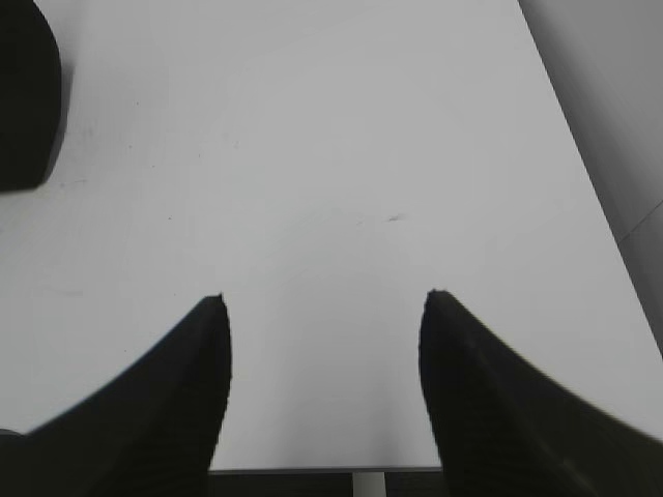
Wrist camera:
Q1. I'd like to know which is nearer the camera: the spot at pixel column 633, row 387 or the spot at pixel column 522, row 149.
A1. Closer: the spot at pixel column 633, row 387

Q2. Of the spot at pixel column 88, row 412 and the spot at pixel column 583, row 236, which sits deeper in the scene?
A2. The spot at pixel column 583, row 236 is deeper.

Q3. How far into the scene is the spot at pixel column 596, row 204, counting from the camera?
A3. The depth is 0.415 m.

